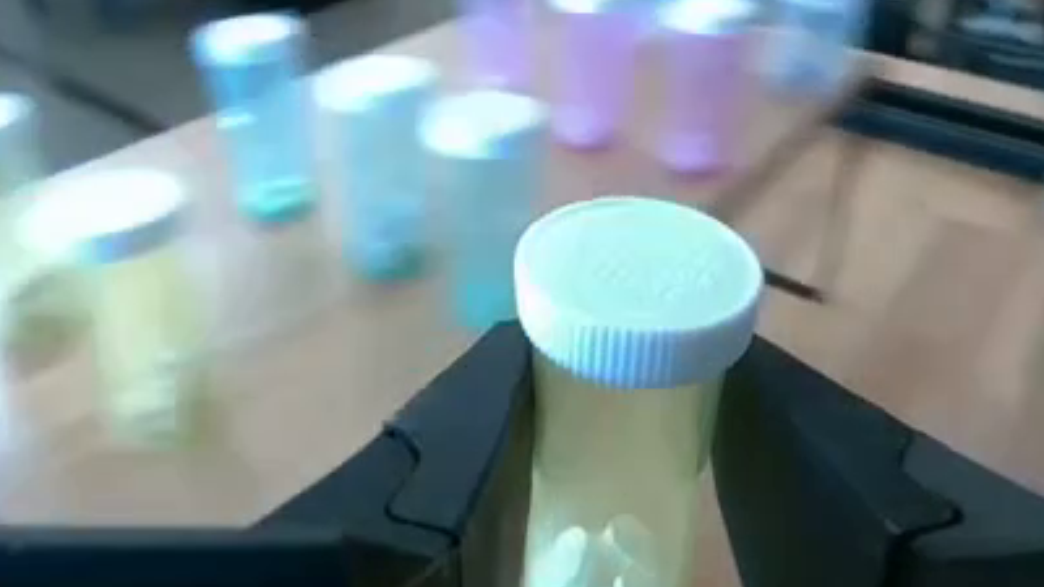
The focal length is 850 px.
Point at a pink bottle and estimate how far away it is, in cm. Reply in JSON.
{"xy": [703, 19], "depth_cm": 28.0}
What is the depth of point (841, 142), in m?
0.66
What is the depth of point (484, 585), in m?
0.06
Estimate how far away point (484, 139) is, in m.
0.20
